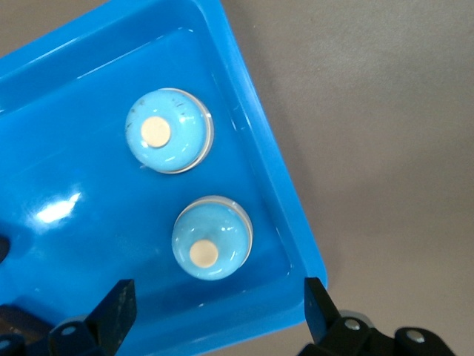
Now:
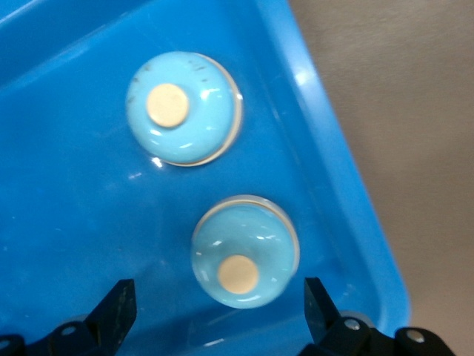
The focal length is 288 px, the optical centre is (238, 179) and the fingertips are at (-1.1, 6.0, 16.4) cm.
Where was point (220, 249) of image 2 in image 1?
[192, 236]
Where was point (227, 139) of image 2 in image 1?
[201, 152]
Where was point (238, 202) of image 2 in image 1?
[206, 201]
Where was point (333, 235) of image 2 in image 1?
[278, 227]
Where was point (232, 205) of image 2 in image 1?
[202, 203]
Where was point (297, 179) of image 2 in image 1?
[252, 184]
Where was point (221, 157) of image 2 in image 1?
[197, 166]
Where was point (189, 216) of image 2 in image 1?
[171, 211]
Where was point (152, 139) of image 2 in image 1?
[145, 154]
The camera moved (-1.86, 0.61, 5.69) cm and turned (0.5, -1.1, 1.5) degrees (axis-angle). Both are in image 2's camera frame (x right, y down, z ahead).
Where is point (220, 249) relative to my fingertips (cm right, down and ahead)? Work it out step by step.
Same point in image 1: (192, 236)
Lens distortion: small
With the camera's turn undone = (192, 236) rotated by (-0.5, 1.1, -1.5) degrees = (199, 240)
Parallax in x = 199 - 220 = -21 px
Pixels from centre = 199 - 238 = -39 px
Depth = (focal length * move right - pixels from centre * move ahead) / parallax = (288 * (-1.86) - (-39) * 5.69) / (-21) = (-535.68 - (-221.91)) / (-21) = -313.77 / (-21) = 14.9 cm
Right of the camera = (x - centre x) * depth / focal length = (220 - 238) * 14.9 / 288 = -0.9 cm
Down from the camera = (y - centre y) * depth / focal length = (249 - 179) * 14.9 / 288 = 3.6 cm
Offset = (right, down, depth) - fingertips = (-0.9, 3.6, 14.9) - (-1.1, 6.0, 16.4) = (0.2, -2.4, -1.5) cm
Would the fingertips close on that exact spot? no
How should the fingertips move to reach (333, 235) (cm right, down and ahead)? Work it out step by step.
Same point in image 1: (278, 227)
Lens distortion: small
With the camera's turn undone = (278, 227) rotated by (-0.5, 1.1, -1.5) degrees = (285, 229)
Parallax in x = 285 - 333 = -48 px
Pixels from centre = 285 - 238 = 47 px
Depth = (focal length * move right - pixels from centre * move ahead) / parallax = (288 * (-1.86) - 47 * 5.69) / (-48) = (-535.68 - 267.43) / (-48) = -803.11 / (-48) = 16.7 cm
Right of the camera = (x - centre x) * depth / focal length = (333 - 238) * 16.7 / 288 = 5.5 cm
Down from the camera = (y - centre y) * depth / focal length = (235 - 179) * 16.7 / 288 = 3.2 cm
Offset = (right, down, depth) - fingertips = (5.5, 3.2, 16.7) - (-1.1, 6.0, 16.4) = (6.6, -2.8, 0.3) cm
Would the fingertips close on that exact spot? no
